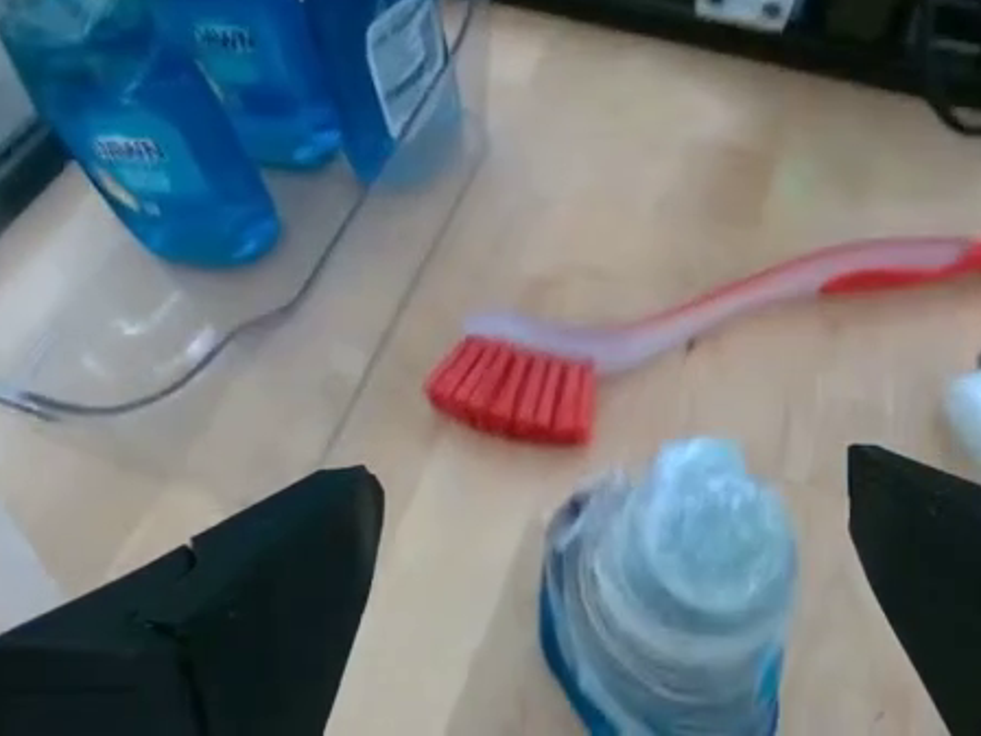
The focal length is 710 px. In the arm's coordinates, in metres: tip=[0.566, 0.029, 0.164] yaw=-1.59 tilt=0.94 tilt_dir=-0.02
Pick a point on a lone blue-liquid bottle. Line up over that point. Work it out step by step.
Lone blue-liquid bottle: at (667, 586)
Spot straight below the gripper: (605, 476)
Gap right in the picture: about 0.008 m
Gap up in the picture: about -0.018 m
Picture right, in the arm's axes = (cos(yaw), sin(yaw)) = (cos(-1.59), sin(-1.59)) = (-0.019, -1.000)
Picture up, in the arm's axes = (-sin(yaw), cos(yaw)) = (1.000, -0.019)
Move = gap right * picture right + gap up * picture up = 0.008 * (-0.019, -1.000) + (-0.018) * (1.000, -0.019) = (-0.018, -0.008) m
Target = tip + move = (0.566, 0.029) + (-0.018, -0.008) = (0.548, 0.021) m
Distance to move = sqrt((-0.018)^2 + (-0.008)^2) = 0.01970 m
Already lined up (within 0.02 m)? 0.01970 < 0.02, so yes
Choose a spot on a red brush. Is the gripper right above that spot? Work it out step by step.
Red brush: at (711, 322)
Spot straight below the gripper: (605, 476)
Gap right in the picture: about 0.061 m
Gap up in the picture: about 0.131 m
Picture right, in the arm's axes = (cos(yaw), sin(yaw)) = (cos(-1.59), sin(-1.59)) = (-0.019, -1.000)
Picture up, in the arm's axes = (-sin(yaw), cos(yaw)) = (1.000, -0.019)
Move = gap right * picture right + gap up * picture up = 0.061 * (-0.019, -1.000) + 0.131 * (1.000, -0.019) = (0.130, -0.063) m
Target = tip + move = (0.566, 0.029) + (0.130, -0.063) = (0.696, -0.034) m
Distance to move = sqrt(0.130^2 + (-0.063)^2) = 0.144 m
Lined up (within 0.02 m)? 0.144 >= 0.02, so no
